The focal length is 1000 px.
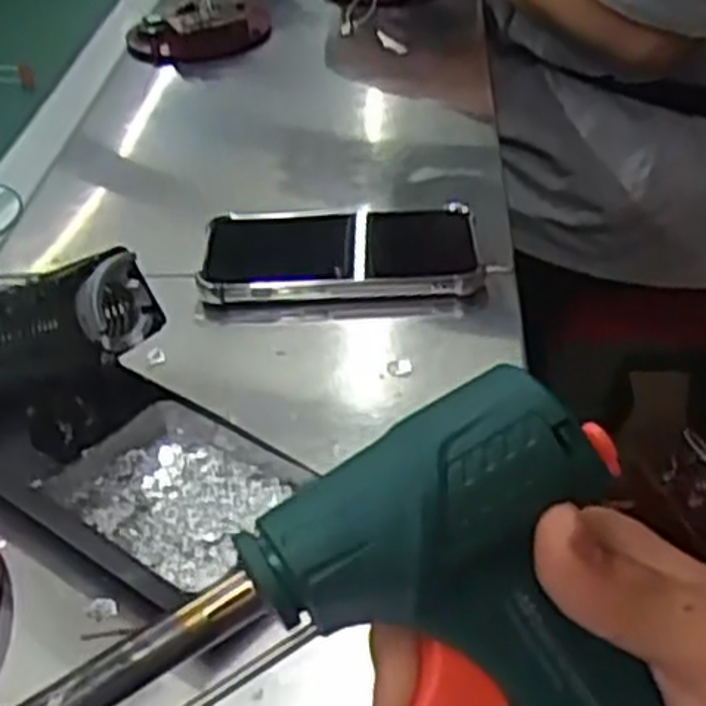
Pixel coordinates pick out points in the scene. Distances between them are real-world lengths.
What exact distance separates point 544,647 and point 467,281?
0.942 ft

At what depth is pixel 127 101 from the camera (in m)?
0.896

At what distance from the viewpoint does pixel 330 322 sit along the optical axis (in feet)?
1.723

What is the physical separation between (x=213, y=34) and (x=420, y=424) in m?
0.649

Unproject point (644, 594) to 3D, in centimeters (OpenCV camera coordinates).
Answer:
(6.9, 5.8, 24.0)

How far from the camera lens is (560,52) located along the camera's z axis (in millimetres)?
837

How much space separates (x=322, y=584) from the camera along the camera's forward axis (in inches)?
9.25

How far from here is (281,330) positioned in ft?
1.734

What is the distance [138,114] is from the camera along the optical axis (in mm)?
916

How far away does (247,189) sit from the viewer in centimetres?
114.0

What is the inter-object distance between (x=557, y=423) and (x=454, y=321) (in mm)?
285

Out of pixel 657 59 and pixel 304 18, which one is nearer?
pixel 657 59

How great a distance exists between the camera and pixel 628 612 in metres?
0.238

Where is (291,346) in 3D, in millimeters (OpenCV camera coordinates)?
(-33, -3, 532)

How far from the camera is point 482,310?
526 millimetres

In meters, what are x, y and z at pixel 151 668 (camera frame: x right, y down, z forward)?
(-0.048, 0.075, 0.234)

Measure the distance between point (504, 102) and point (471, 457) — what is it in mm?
728

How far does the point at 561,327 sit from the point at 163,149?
42.8 centimetres

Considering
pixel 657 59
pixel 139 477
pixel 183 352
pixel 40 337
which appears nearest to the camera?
pixel 40 337

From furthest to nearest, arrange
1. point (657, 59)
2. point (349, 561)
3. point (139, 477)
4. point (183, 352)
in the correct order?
point (657, 59)
point (183, 352)
point (139, 477)
point (349, 561)

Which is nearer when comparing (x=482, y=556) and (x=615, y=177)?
(x=482, y=556)

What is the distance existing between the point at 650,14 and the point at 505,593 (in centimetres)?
59.4

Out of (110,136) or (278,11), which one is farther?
(278,11)
